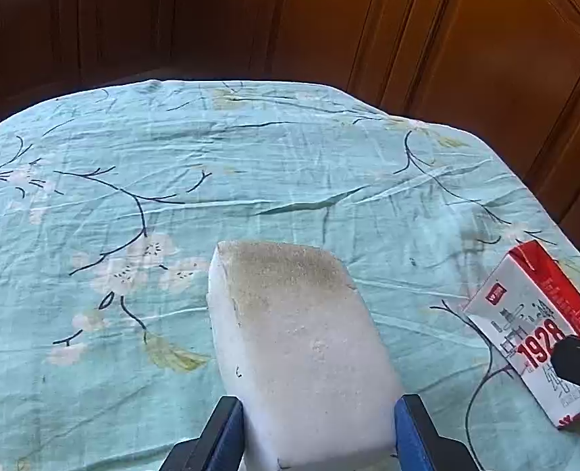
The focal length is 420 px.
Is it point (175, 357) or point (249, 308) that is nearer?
point (249, 308)

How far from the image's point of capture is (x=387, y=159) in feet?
1.042

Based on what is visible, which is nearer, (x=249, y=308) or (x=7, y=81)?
(x=249, y=308)

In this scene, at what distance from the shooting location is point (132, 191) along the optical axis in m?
0.242

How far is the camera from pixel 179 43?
1389 mm

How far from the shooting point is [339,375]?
4.55 inches

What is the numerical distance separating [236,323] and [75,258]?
0.124 m

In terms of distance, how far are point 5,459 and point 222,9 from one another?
1314 millimetres

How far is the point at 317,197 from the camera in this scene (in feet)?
0.867

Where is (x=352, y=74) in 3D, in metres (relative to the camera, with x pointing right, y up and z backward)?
(0.139, 0.383, -0.926)

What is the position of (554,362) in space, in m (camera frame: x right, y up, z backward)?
(0.113, -0.050, -0.145)

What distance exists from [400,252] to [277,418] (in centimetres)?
15.9

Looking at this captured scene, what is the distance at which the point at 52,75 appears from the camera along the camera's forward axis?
116.6cm

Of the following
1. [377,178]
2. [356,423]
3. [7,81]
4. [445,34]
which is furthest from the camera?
[7,81]

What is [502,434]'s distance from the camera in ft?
0.519

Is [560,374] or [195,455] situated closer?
[195,455]

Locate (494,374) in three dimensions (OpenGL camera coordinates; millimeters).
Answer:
(102, -67, -182)

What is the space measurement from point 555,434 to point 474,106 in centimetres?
71.1

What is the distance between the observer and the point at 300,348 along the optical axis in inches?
4.67

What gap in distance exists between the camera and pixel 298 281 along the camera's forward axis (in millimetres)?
139

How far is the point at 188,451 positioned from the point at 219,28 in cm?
134.3

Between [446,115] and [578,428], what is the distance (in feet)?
2.417

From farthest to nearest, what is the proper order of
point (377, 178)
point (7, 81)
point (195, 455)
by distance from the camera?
point (7, 81) → point (377, 178) → point (195, 455)
